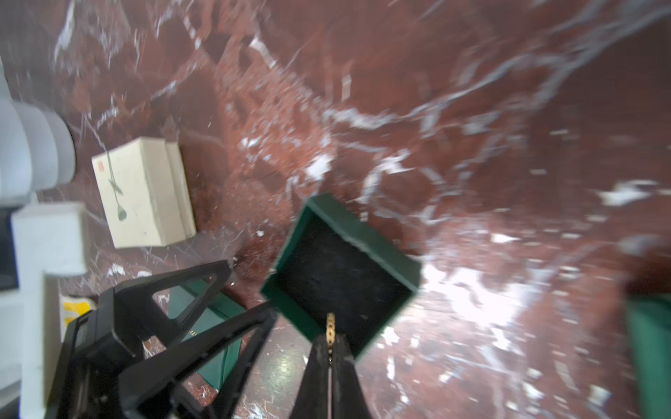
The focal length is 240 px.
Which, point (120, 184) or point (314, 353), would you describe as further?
point (120, 184)

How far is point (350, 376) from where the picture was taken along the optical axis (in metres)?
0.071

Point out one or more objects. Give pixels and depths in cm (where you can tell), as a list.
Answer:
- gold ring (330, 325)
- open box (341, 275): 15.9 cm
- white box (141, 192): 20.6 cm

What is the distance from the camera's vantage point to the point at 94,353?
0.420ft

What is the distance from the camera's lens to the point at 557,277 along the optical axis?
125 millimetres

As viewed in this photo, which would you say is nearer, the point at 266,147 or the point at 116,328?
the point at 116,328

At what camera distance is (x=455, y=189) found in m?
0.139

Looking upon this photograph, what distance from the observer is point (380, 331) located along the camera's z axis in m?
0.138

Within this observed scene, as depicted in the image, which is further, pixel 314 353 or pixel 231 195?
pixel 231 195

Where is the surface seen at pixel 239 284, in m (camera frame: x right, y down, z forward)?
(-0.084, 0.067, 0.228)

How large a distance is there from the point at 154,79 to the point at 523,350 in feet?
1.169

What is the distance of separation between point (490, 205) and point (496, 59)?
0.071 metres

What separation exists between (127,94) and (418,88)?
0.295 m

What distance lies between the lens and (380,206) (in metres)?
0.158

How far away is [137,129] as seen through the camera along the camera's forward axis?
0.255m

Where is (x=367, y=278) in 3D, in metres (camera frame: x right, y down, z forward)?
(0.026, 0.041, 0.152)

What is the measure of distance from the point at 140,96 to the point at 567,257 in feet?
1.196

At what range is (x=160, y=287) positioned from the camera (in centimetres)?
18.8
